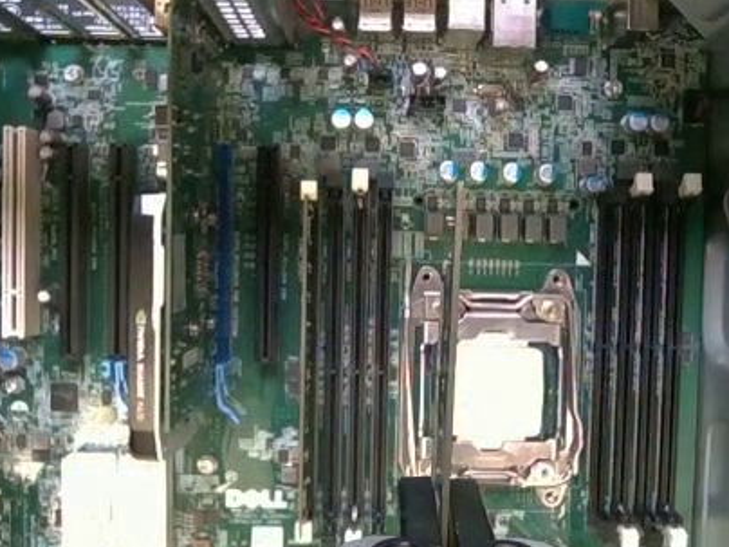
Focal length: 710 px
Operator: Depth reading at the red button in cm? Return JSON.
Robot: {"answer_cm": null}
